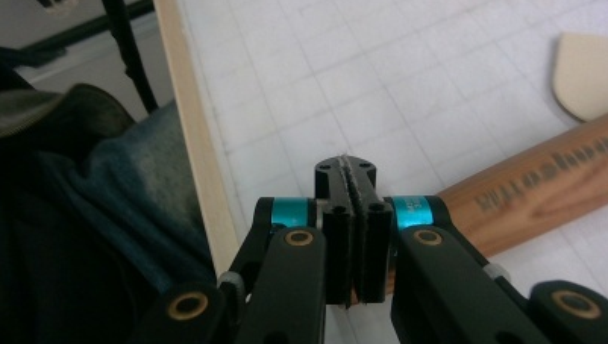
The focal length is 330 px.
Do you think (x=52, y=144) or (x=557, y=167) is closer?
(x=557, y=167)

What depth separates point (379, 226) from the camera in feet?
0.247

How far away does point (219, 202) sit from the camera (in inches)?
5.32

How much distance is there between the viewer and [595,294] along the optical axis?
0.178 ft

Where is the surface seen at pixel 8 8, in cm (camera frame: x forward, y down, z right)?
(139.1, -68.6, -123.7)

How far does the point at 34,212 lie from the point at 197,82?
0.474 feet

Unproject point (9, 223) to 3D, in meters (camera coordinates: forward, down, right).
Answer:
(0.187, 0.029, -0.166)

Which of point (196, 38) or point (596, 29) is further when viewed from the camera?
point (196, 38)

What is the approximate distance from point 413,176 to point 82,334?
0.181 metres

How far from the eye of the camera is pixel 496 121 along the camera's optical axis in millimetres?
118

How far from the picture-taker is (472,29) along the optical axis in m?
0.136

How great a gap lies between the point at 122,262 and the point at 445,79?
0.692ft

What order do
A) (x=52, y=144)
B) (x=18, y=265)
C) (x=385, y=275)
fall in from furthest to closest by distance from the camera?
(x=52, y=144), (x=18, y=265), (x=385, y=275)

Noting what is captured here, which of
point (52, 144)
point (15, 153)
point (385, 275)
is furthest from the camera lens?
point (52, 144)

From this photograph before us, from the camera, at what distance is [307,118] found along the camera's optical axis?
0.135 m

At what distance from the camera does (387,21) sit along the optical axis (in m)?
0.146

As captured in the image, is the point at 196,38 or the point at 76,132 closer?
the point at 196,38

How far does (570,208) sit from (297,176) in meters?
0.084

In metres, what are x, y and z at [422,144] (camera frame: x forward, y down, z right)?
(0.121, -0.010, 0.044)

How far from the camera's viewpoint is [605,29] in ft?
0.407

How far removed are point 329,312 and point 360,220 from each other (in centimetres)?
4.4

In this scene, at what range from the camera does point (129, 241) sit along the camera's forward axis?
22.0 centimetres

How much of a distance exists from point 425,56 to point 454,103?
25mm
